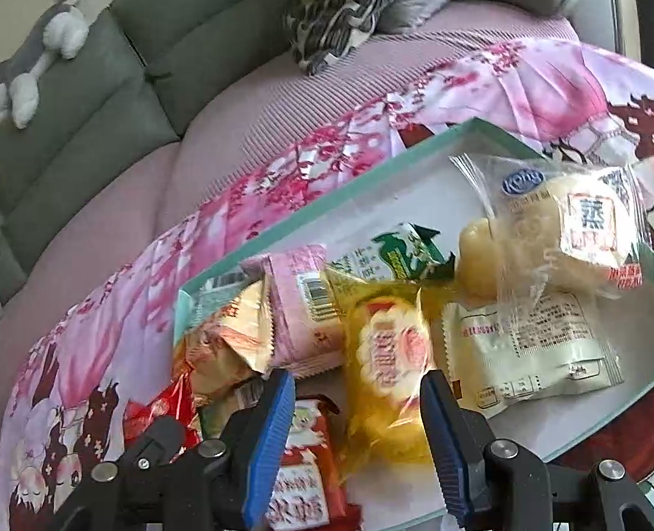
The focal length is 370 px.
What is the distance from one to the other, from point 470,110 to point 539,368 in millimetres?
276

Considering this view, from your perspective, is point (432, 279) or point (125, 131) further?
point (125, 131)

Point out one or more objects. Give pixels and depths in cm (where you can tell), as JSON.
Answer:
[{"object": "pink packet", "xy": [301, 314], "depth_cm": 20.9}, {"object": "white packet", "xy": [533, 344], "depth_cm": 15.3}, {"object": "yellow packet", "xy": [388, 368], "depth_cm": 15.3}, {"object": "plush toy", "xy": [38, 49]}, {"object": "red packet", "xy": [165, 408]}]

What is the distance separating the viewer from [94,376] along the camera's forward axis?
1.183 ft

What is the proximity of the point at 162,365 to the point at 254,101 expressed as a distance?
492 mm

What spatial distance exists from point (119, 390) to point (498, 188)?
371 mm

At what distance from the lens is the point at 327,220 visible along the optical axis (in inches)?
11.85

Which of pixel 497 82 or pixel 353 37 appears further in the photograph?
pixel 353 37

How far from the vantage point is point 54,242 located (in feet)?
3.04

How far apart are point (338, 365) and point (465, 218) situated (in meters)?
0.13

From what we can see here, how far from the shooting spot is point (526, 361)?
5.92 inches

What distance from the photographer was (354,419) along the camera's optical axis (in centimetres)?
15.5

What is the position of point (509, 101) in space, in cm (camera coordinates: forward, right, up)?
(30.9, 17.6, 16.4)

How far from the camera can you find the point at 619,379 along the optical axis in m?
0.13

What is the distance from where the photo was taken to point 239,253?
0.31 m

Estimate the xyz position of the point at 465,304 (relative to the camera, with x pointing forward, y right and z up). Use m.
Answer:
(0.189, 0.074, -0.021)

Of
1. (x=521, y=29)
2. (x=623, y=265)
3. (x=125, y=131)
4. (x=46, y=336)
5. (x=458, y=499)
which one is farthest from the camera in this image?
(x=125, y=131)

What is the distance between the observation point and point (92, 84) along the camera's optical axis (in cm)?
86.5
